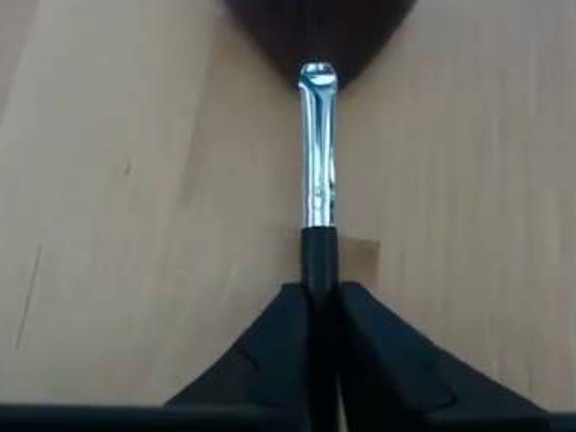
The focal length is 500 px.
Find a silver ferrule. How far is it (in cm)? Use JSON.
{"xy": [317, 75], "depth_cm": 9.4}
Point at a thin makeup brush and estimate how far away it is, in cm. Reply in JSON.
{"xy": [317, 3], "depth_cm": 9.8}
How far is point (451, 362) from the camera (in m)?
0.07
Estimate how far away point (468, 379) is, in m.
0.07
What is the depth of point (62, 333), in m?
0.08
